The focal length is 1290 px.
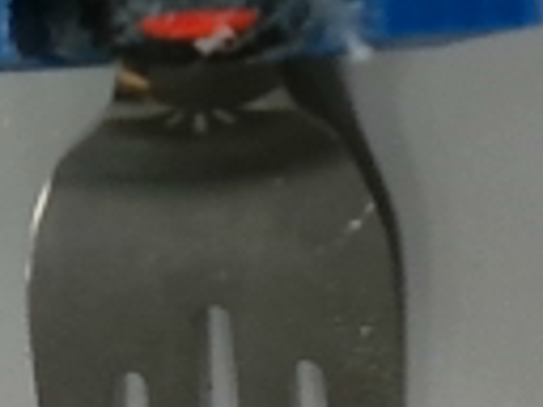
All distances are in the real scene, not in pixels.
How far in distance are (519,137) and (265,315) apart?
0.116ft

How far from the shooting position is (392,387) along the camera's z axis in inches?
6.22

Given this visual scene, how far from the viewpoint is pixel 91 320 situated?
0.496ft

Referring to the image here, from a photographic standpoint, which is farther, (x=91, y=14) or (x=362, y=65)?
(x=362, y=65)

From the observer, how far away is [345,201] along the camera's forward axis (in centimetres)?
14.6

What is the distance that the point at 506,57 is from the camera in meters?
0.147

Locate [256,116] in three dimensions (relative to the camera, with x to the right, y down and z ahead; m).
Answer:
(-0.002, -0.009, 0.138)

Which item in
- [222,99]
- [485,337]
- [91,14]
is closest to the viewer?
[91,14]

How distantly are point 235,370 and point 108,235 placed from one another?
0.023 m

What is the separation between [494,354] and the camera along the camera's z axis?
6.32 inches

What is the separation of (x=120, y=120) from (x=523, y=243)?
0.050 m

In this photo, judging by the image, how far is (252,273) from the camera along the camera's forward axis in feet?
0.490

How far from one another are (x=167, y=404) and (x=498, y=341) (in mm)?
40

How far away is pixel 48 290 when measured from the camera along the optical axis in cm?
14.9

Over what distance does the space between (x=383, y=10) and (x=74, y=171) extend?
0.058 m

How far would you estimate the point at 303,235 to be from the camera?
5.80 inches

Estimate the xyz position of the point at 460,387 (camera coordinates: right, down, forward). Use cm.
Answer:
(2.3, 2.2, 16.2)

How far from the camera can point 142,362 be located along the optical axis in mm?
154

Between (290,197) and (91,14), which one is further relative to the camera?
(290,197)

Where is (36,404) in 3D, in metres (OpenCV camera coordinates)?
(-0.029, 0.024, 0.158)

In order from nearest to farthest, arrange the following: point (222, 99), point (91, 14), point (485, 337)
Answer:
point (91, 14) → point (222, 99) → point (485, 337)

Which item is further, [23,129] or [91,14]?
[23,129]
